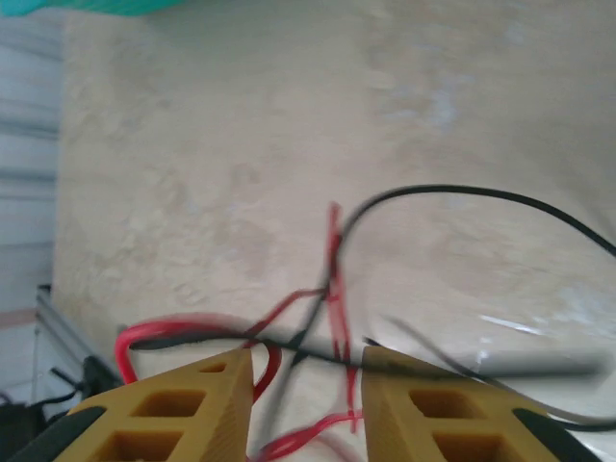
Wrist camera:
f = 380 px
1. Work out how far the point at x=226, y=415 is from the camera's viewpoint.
2.6 in
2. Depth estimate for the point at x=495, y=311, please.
7.0 in
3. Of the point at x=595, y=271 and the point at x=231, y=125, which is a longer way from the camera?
the point at x=231, y=125
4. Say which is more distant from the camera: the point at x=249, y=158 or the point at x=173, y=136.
the point at x=173, y=136
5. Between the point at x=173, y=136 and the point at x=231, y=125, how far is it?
3.2 in
